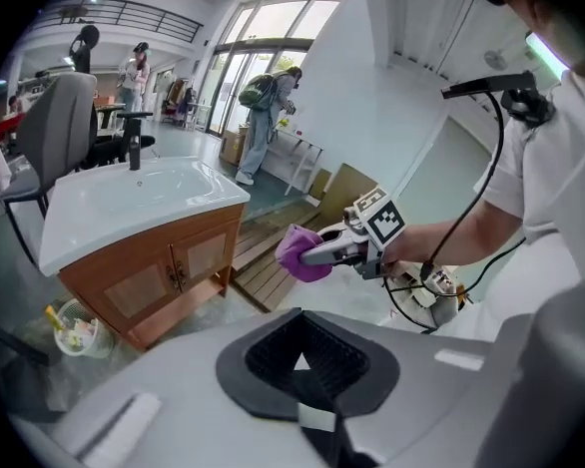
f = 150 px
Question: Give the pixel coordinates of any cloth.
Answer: (298, 252)

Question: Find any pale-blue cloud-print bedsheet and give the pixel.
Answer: Pale-blue cloud-print bedsheet not found.

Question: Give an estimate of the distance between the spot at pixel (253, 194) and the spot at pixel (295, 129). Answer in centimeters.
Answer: 149

